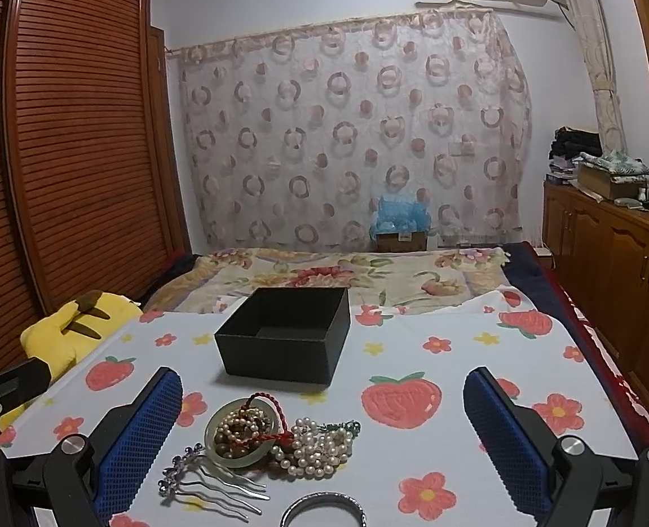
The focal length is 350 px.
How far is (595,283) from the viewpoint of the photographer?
1365 millimetres

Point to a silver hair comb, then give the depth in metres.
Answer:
(212, 485), 0.238 metres

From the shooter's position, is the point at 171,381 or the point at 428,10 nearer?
the point at 171,381

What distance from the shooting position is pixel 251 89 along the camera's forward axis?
208.9cm

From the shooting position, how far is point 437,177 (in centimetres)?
209.9

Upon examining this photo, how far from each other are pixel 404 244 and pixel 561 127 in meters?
1.32

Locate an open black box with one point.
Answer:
[285,330]

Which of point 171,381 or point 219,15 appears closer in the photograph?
point 171,381

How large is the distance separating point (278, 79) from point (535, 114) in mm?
1702

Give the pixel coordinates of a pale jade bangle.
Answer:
(242, 430)

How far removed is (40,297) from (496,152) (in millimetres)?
2386

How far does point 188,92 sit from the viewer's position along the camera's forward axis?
2153 millimetres

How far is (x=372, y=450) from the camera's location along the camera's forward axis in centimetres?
26.5

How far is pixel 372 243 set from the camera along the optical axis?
2273 mm

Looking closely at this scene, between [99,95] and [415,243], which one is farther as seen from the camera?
[415,243]

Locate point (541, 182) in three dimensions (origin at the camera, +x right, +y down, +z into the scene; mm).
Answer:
(1447, -555, 1956)

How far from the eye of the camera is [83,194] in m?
0.94

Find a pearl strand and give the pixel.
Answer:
(319, 447)

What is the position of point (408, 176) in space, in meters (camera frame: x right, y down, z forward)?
(0.539, -0.564, 2.144)

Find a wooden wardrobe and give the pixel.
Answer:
[14, 148]

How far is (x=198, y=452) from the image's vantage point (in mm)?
266

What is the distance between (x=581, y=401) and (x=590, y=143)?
2.05 metres
